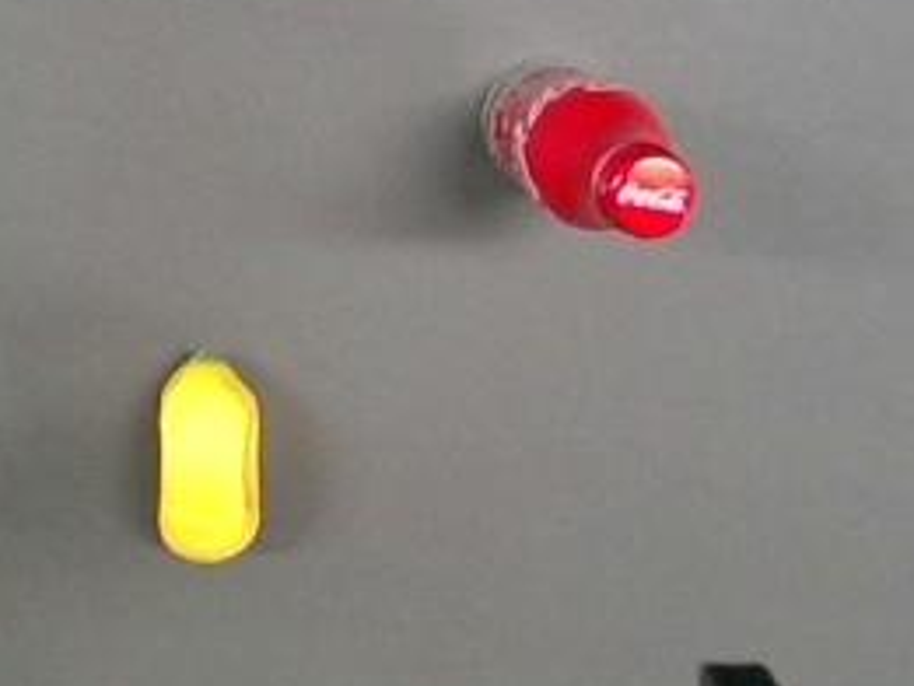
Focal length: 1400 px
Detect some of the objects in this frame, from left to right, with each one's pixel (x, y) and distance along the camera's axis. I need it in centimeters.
1. yellow object: [208, 467]; 57.4 cm
2. red bottle: [597, 155]; 45.8 cm

